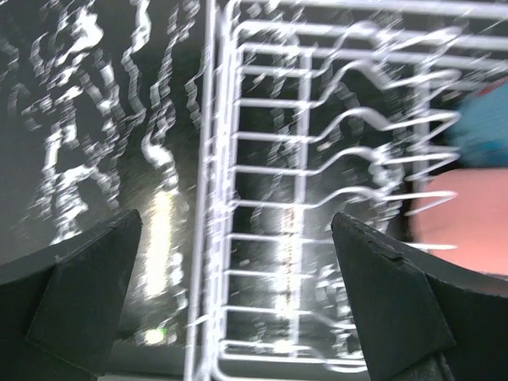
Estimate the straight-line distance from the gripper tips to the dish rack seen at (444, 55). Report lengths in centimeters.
About 30.0 centimeters.
